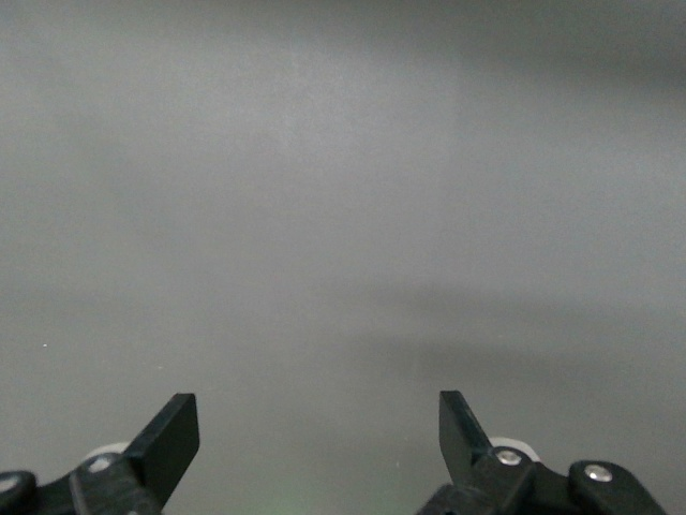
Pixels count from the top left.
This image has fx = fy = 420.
> Say the depth of point (134, 74).
about 55.4 centimeters
> please estimate depth for point (300, 361)
about 60.8 centimeters
> the depth at point (334, 117)?
about 54.0 centimeters
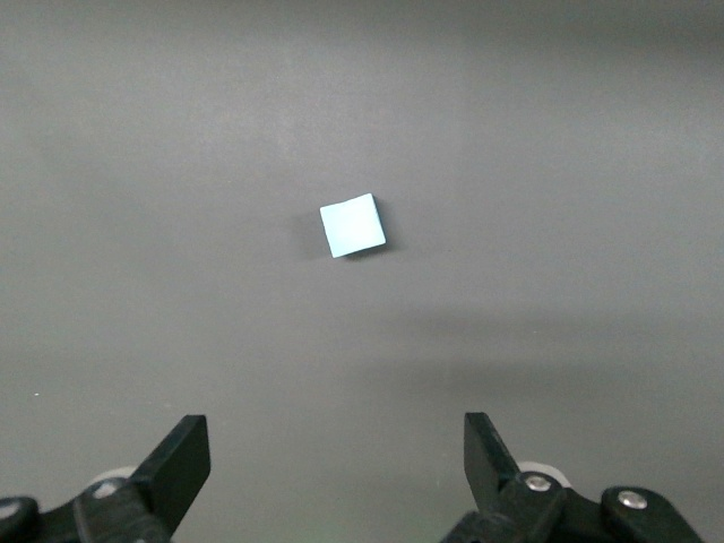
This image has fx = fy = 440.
> Say the depth of point (95, 455).
about 62.3 centimeters
> please estimate depth for point (526, 212)
about 53.9 centimeters
> the depth at point (341, 342)?
about 57.8 centimeters
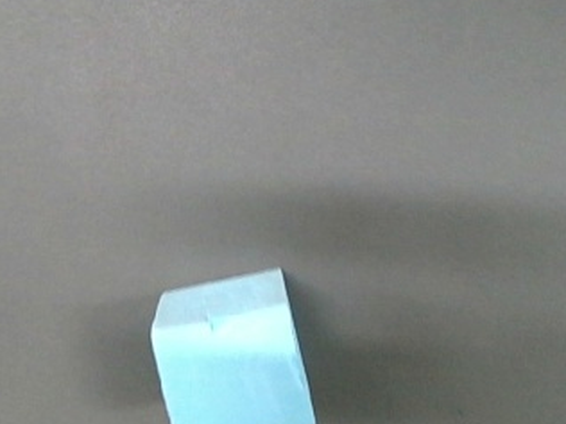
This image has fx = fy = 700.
> Say the depth of point (163, 18).
about 32.2 centimeters
> please estimate depth for point (135, 392)
about 35.5 centimeters
> the depth at point (97, 56)?
about 32.3 centimeters
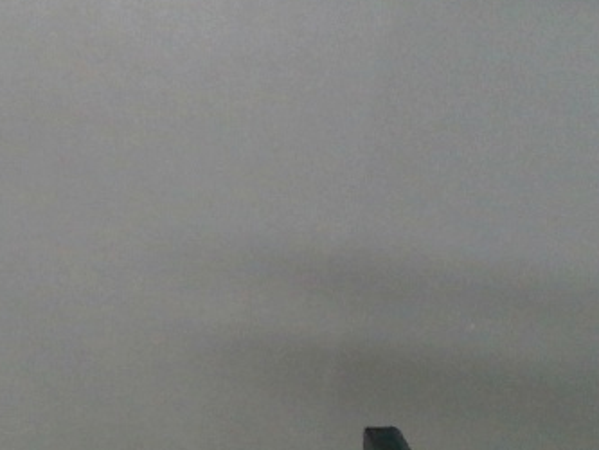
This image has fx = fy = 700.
> Say the depth of point (376, 164).
about 57.0 centimeters
> please estimate depth for point (279, 195)
about 57.3 centimeters
> the depth at point (576, 274)?
about 59.5 centimeters
